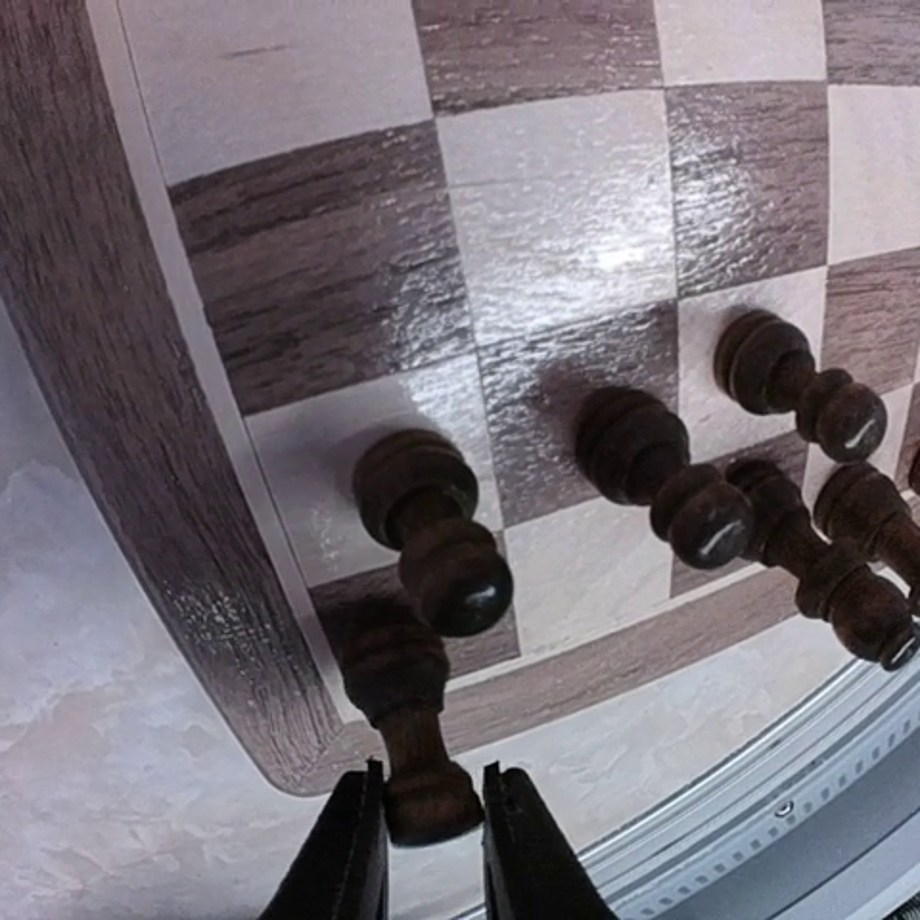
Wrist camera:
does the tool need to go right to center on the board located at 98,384 no
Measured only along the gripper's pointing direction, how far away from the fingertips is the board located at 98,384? 0.4 inches
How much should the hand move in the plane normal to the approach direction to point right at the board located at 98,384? 1.6 inches to the left, 2.5 inches up
